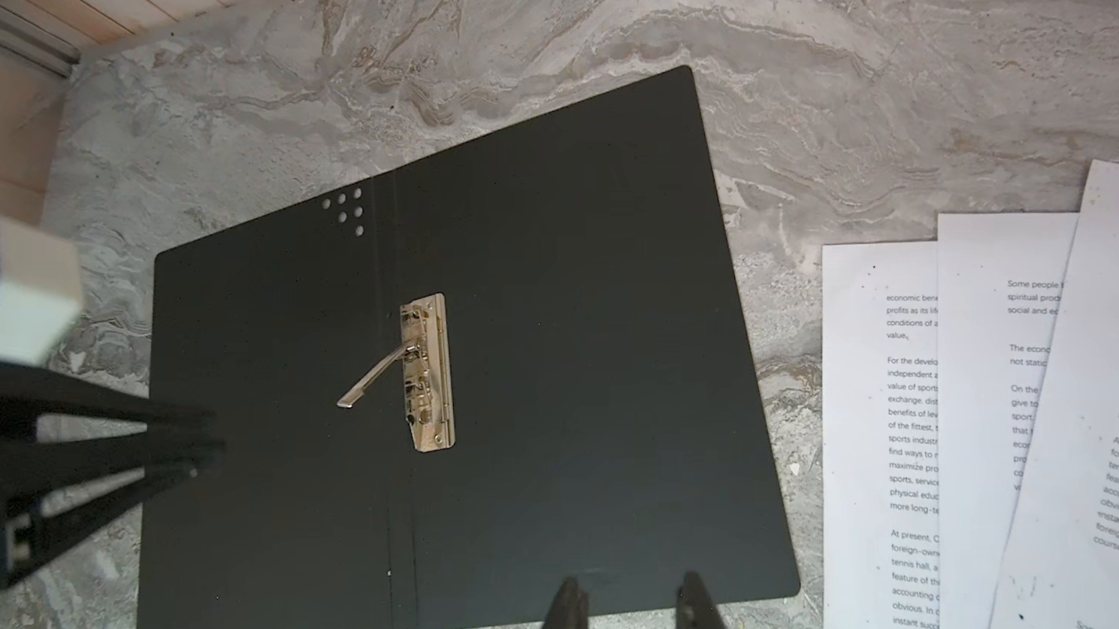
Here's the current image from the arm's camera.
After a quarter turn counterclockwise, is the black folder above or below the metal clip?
above
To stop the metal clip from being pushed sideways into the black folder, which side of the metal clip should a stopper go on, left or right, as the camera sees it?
right
